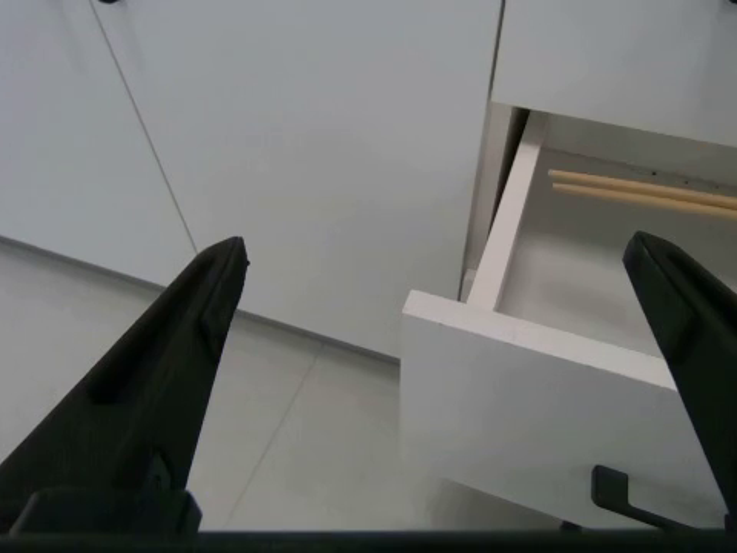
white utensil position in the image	No white utensil in view
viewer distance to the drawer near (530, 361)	25.7 cm
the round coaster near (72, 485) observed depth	Round coaster not visible
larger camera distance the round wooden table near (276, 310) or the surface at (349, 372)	No round wooden table visible
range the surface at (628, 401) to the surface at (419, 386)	12.3 cm
